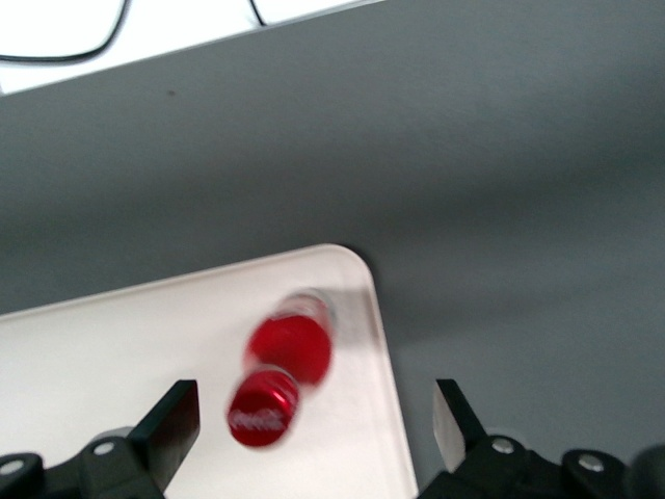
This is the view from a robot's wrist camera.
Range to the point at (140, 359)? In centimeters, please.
33.4 cm

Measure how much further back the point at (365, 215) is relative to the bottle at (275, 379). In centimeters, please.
15.8 cm

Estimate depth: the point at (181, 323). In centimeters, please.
33.4 cm

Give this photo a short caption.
Gripper above a tray holding a small bottle

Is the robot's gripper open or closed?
Open

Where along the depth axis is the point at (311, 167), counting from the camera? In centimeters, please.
33.3 cm

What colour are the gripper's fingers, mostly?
Black

